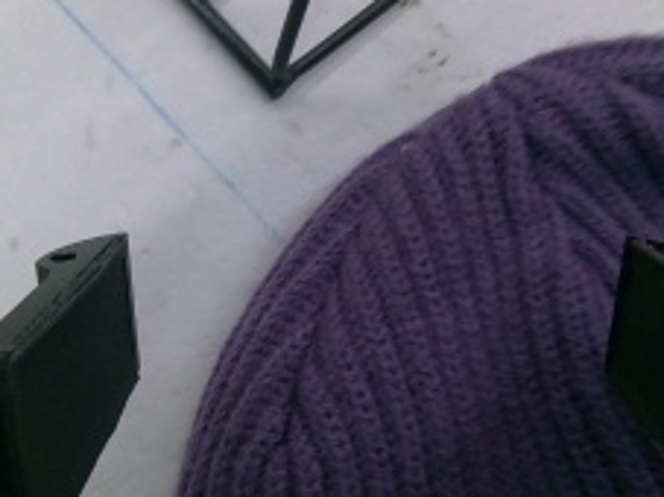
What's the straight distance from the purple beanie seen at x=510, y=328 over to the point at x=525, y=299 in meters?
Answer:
0.006 m
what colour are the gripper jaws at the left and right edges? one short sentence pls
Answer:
The gripper jaws are black.
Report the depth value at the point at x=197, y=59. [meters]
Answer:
0.151 m
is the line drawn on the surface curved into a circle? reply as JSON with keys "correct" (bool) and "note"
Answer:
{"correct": false, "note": "The visible part of the line is roughly straight and runs diagonally, not curved into a circle."}
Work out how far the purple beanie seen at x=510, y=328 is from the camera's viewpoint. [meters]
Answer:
0.111 m
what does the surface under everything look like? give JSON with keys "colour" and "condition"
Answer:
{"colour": "white or pale grey", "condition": "some smudges and marks"}
